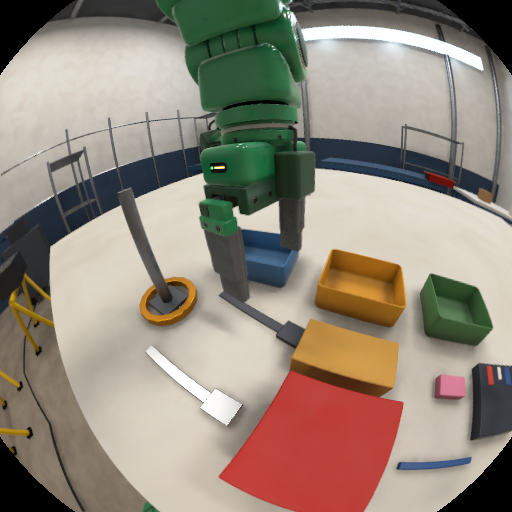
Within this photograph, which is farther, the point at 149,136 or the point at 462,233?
the point at 149,136

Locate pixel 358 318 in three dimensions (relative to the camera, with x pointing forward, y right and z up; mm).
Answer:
(246, 155, -94)

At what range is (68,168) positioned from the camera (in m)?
2.120

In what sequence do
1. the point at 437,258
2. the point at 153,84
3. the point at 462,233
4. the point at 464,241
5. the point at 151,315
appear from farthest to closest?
the point at 153,84 → the point at 462,233 → the point at 464,241 → the point at 437,258 → the point at 151,315

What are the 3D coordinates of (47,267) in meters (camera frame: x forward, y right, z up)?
(1.502, -2.981, -0.164)

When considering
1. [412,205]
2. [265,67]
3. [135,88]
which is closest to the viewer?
[265,67]

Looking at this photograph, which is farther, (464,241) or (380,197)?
(380,197)

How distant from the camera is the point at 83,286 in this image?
0.366 m

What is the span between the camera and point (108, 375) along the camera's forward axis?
0.183 m

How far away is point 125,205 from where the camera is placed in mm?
204

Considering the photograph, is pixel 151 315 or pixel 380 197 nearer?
pixel 151 315

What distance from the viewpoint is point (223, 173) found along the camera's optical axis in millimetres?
121

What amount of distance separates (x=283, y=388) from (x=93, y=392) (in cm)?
28.7

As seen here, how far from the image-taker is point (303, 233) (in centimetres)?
49.3

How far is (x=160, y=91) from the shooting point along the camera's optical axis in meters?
3.155

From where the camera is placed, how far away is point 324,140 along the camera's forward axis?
4.332 meters

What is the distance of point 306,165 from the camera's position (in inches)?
4.93

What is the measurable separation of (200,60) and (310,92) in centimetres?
587.0

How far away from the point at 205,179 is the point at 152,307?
277 mm

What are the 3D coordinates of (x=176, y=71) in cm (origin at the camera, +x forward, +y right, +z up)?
(317.1, -225.4, 523.1)

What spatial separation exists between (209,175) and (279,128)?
0.063 metres

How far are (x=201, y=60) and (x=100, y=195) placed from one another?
14.884 ft

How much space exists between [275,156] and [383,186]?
1.229 meters
